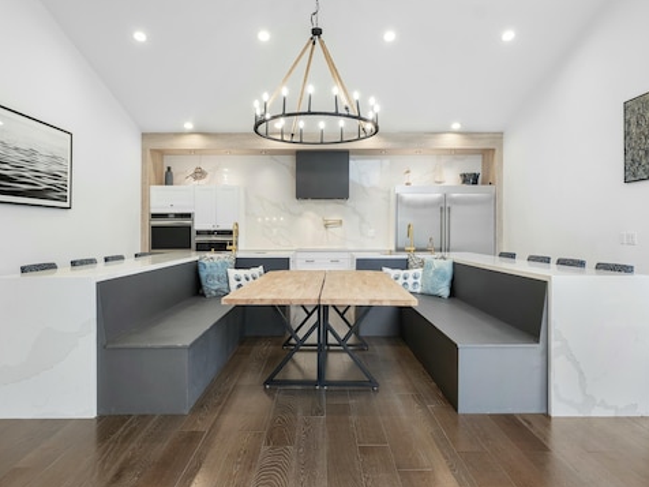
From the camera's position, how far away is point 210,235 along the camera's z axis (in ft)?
20.4

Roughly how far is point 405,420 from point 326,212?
470 cm

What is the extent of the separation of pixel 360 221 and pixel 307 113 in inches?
162

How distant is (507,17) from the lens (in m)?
4.31

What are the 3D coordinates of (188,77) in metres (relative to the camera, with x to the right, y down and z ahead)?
(-1.75, -2.15, 5.13)

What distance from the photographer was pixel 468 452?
2.02 m

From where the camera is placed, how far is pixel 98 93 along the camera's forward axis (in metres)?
5.06

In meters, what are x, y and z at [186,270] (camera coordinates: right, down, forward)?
(-1.37, 0.27, 3.97)

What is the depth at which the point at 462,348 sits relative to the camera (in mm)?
2473

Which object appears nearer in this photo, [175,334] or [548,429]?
[548,429]

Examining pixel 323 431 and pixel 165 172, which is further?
pixel 165 172

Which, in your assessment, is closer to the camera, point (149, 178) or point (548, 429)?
point (548, 429)

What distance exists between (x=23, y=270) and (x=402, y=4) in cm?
423

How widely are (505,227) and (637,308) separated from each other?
3919 mm

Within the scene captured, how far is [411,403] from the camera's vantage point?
8.59 ft

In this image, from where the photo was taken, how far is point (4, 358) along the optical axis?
2384 millimetres

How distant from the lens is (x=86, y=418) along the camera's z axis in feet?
7.87

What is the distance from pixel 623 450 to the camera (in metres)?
2.04

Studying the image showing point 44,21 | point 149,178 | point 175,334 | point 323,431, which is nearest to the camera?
point 323,431

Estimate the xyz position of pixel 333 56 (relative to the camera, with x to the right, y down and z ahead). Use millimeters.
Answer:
(110, -2310, 4897)

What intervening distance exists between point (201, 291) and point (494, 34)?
4362 mm

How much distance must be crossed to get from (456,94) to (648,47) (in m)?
2.20

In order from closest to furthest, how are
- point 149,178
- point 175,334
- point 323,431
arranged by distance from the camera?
point 323,431 < point 175,334 < point 149,178
